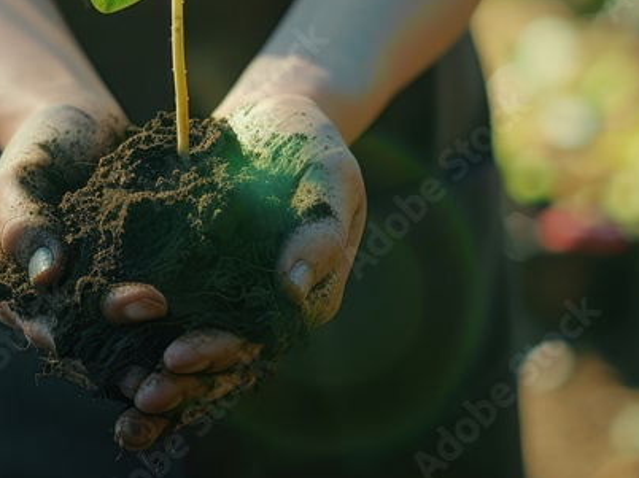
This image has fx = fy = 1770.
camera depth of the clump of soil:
80.6 cm
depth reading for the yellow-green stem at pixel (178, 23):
82.8 cm
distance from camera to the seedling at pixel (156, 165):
85.1 cm
